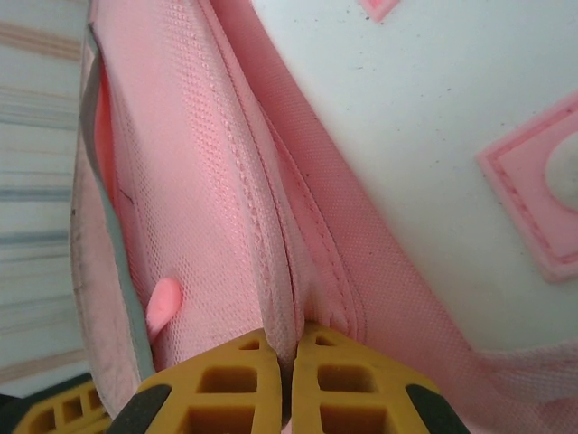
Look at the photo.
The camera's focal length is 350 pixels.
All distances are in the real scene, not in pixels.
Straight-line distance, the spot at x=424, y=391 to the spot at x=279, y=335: 1.3 inches.
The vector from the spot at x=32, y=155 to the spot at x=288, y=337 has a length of 21.9 inches.
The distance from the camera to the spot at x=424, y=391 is 2.4 inches.
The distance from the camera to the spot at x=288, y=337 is 3.2 inches.
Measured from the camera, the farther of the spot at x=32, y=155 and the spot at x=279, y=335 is the spot at x=32, y=155.
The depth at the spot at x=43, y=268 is 21.1 inches.
